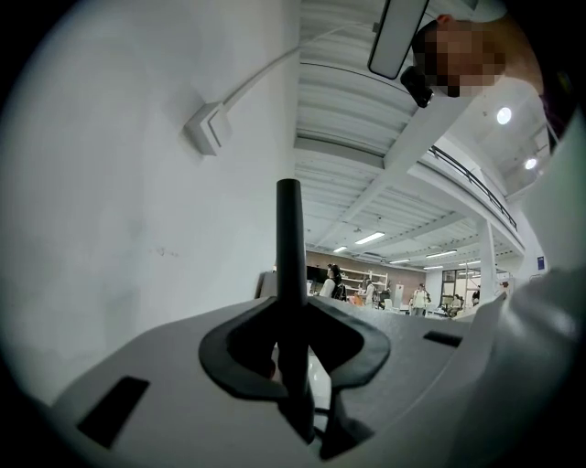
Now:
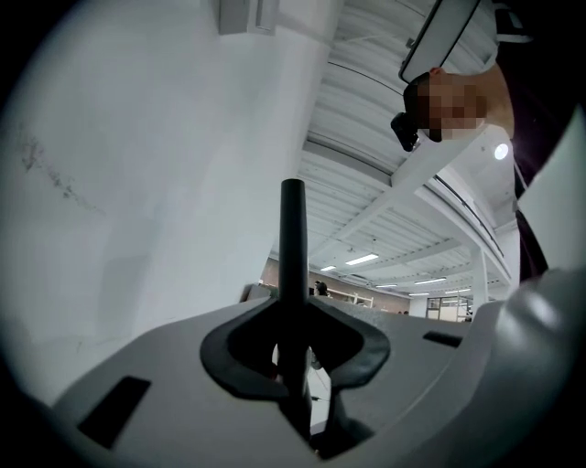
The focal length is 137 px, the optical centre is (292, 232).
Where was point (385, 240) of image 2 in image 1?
[390, 218]
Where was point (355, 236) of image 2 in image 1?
[360, 216]
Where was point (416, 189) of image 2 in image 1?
[409, 168]
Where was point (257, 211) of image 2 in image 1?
[260, 218]
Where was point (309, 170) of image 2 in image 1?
[305, 162]
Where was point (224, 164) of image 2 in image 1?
[231, 208]
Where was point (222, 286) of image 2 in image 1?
[243, 275]
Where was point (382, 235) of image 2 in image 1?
[386, 213]
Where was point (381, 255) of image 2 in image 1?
[388, 232]
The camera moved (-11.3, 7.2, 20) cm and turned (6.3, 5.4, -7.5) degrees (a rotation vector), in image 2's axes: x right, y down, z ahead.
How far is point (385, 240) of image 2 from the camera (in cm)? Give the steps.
Same point in image 1: (390, 218)
Lens distortion: too large to triangulate
Estimated depth ≈ 278.2 cm
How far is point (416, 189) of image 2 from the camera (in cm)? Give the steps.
Same point in image 1: (409, 168)
Lens distortion: too large to triangulate
Estimated depth ≈ 124.0 cm
